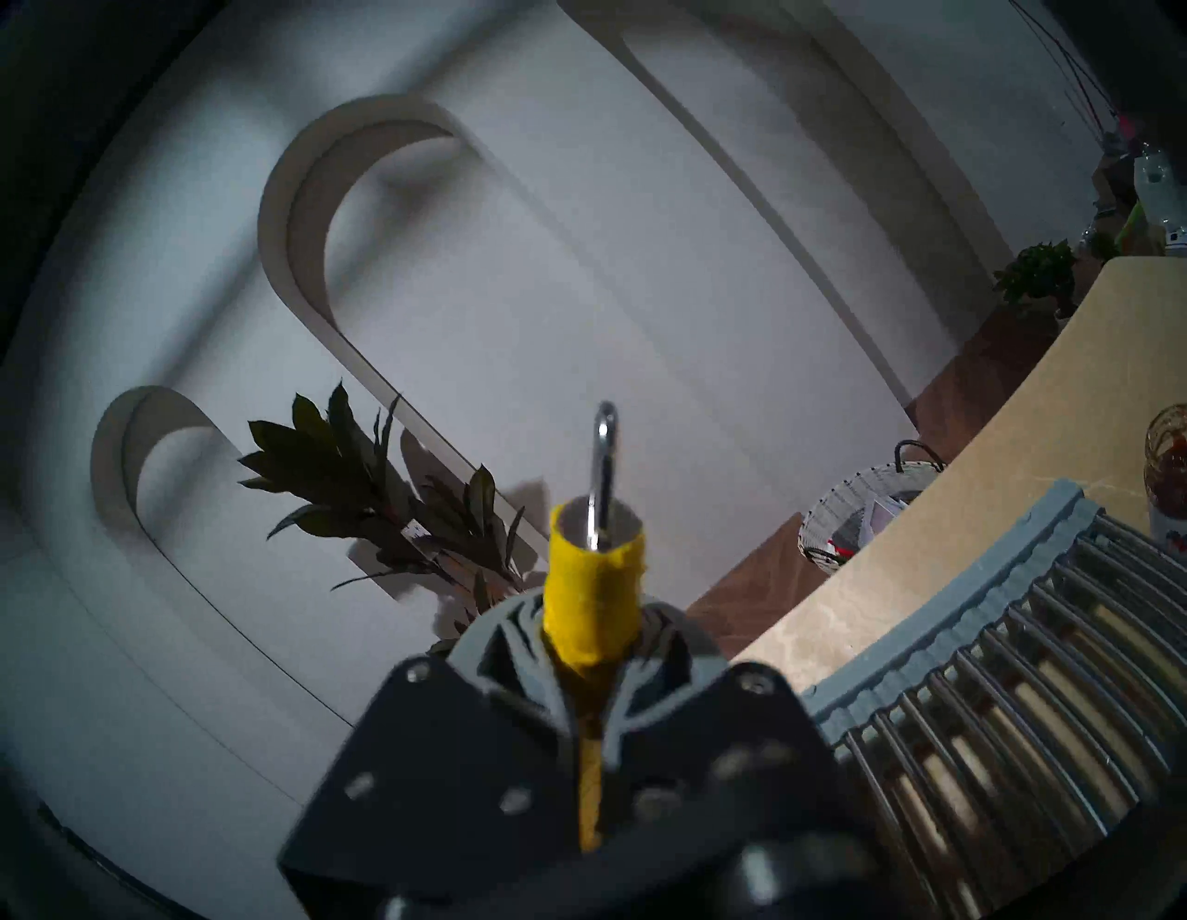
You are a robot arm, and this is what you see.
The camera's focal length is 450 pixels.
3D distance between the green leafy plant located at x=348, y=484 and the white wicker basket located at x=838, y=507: 1.343 m
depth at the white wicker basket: 1.175 m
